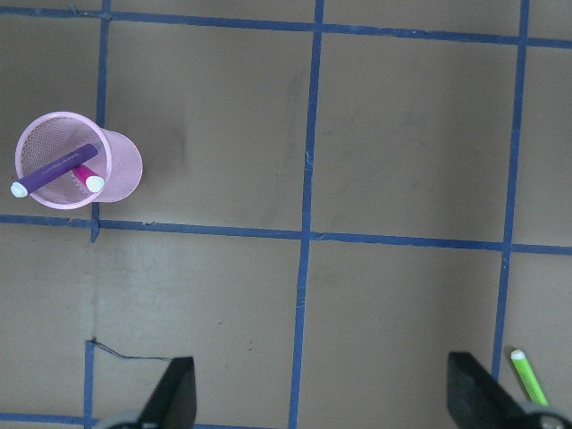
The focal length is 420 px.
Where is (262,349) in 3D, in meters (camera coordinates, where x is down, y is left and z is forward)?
(0.161, 0.030, 0.495)

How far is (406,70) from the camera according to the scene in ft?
1.575

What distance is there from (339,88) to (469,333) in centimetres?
32.9

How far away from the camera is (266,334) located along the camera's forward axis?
49.5 cm

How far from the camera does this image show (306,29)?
0.478 metres

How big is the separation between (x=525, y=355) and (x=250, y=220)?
0.367 meters

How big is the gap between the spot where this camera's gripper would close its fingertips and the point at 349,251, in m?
0.336

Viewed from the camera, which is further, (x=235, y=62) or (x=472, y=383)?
(x=235, y=62)

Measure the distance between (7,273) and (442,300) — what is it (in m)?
0.517

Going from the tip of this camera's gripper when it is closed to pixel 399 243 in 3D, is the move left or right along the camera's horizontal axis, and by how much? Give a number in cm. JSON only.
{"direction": "right", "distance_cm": 12.0}

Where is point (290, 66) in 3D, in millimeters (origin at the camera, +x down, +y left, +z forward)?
(-171, -4, 480)

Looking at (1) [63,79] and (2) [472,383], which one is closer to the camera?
(2) [472,383]

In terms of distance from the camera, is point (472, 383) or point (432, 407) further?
point (432, 407)

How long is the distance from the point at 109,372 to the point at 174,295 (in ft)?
0.402

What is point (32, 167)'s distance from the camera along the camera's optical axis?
0.403 m

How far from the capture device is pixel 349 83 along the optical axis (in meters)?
0.481

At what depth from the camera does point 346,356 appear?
496 millimetres

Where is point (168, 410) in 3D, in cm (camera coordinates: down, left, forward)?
(5.4, 3.3, 11.5)

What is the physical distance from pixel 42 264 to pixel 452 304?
1.600 feet

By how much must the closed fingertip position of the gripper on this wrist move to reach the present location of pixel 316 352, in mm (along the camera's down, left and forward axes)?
(107, -23, 336)

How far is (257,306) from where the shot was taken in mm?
493

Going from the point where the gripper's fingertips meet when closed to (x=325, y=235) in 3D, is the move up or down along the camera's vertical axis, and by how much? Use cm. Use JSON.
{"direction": "up", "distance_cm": 3.3}

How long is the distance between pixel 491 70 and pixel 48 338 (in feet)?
1.997

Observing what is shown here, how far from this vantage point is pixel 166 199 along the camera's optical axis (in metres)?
0.486

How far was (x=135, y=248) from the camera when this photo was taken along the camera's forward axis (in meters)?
0.489
